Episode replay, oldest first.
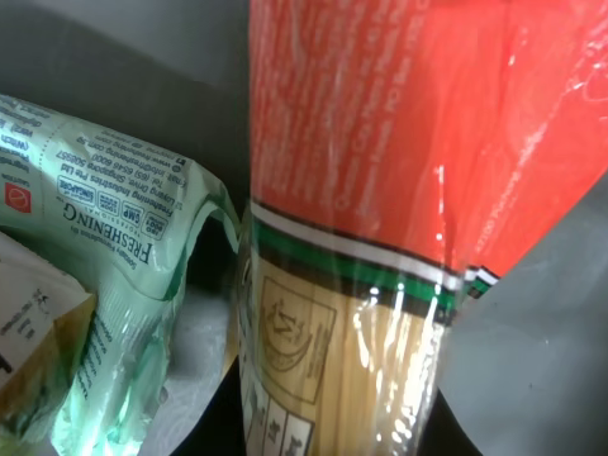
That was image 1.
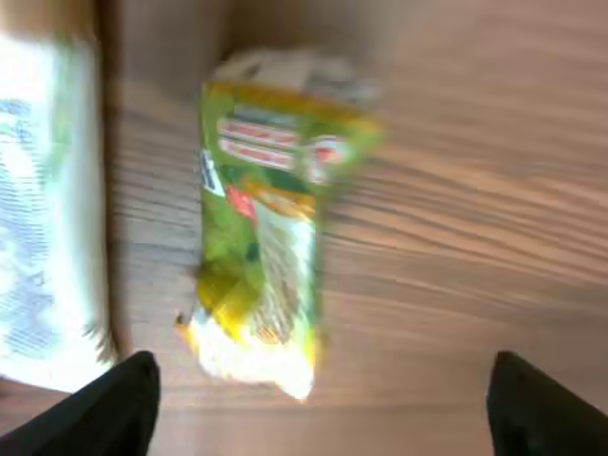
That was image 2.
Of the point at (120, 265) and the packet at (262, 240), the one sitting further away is the point at (120, 265).
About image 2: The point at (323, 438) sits 11 in from the camera.
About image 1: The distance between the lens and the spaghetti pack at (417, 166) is 3 in.
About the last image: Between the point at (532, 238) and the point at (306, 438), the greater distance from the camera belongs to the point at (306, 438).
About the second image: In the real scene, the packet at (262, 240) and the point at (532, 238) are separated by 6 in, point to point.
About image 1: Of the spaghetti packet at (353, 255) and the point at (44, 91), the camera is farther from the point at (44, 91).
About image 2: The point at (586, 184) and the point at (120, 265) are 9 in apart.
